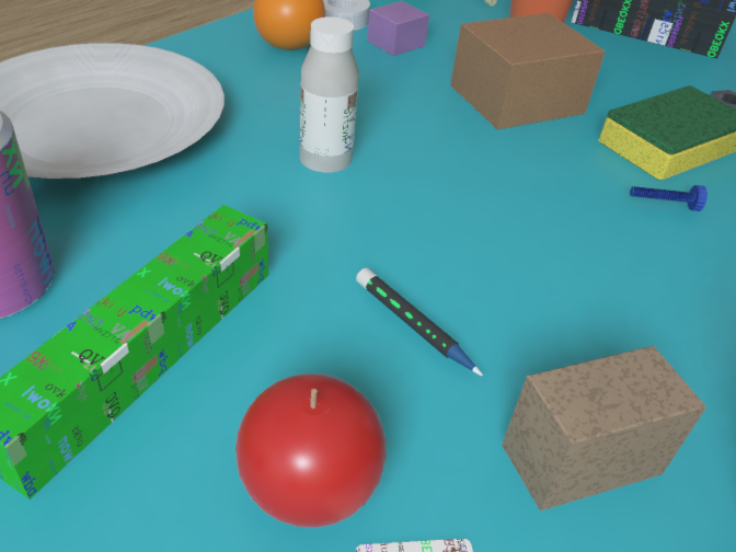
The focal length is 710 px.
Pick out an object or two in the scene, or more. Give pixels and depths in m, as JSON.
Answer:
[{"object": "box", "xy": [525, 69], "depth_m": 0.584}, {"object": "bottle", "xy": [329, 96], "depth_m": 0.505}, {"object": "marker", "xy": [415, 319], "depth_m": 0.423}]

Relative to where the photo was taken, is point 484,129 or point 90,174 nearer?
point 90,174

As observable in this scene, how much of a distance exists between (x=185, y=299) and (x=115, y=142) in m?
0.231

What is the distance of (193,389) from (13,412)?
97 mm

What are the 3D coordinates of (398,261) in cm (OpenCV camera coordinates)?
(2.0, -1.0, 47.7)

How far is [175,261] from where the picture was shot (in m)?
0.393

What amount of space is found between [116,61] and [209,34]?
0.124m

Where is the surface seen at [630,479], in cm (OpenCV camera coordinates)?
(13.0, 10.1, 35.8)

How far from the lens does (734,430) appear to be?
39.4 centimetres

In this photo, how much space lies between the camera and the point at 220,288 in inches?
16.00

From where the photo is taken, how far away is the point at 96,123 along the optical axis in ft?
1.866

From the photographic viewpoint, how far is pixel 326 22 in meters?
0.495

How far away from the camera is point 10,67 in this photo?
593 millimetres

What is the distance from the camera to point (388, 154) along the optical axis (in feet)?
1.882

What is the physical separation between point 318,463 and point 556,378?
121 millimetres

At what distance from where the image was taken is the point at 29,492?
32.3 cm
